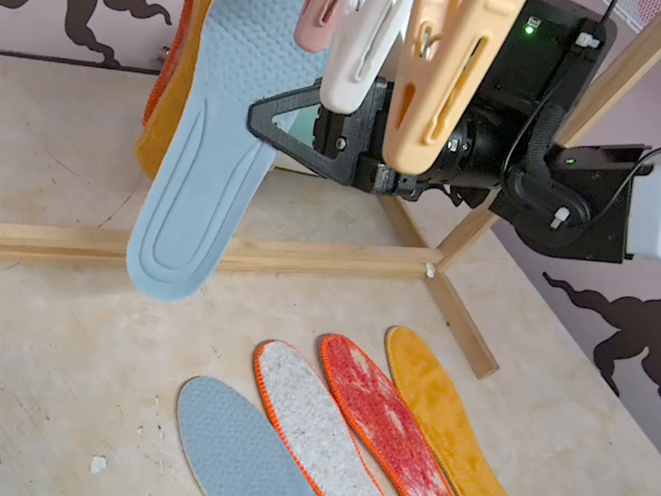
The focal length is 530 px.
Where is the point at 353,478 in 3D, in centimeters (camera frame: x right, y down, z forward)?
(1.6, 18.0, 44.9)

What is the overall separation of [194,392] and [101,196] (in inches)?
8.22

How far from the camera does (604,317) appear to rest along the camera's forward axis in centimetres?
87.1

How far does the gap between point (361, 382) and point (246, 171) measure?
0.829 feet

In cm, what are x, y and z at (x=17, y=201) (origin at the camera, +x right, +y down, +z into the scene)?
(-27.9, -4.1, 43.1)

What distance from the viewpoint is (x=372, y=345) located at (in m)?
0.574

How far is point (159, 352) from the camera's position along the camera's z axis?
1.386 ft

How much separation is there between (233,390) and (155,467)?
0.311 ft

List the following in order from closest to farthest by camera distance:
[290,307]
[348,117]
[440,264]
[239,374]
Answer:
[348,117] → [239,374] → [290,307] → [440,264]

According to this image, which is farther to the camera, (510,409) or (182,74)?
(510,409)

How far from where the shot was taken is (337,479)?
0.439m

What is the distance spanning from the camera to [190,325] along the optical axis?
0.458 meters

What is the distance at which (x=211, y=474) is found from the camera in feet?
1.250

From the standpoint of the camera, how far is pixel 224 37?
0.312m

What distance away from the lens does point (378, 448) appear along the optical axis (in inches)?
19.03

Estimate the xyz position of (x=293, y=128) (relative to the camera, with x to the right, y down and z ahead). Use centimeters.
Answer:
(-2.8, -7.5, 36.7)

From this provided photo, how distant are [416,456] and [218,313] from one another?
21.8 cm

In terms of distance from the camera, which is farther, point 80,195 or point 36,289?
point 80,195

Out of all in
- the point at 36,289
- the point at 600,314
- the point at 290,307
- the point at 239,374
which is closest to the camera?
the point at 36,289

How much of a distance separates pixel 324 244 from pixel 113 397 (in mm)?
274

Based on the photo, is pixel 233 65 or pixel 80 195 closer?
pixel 233 65

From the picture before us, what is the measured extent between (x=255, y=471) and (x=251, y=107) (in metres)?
0.254

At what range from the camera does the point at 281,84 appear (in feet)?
1.103
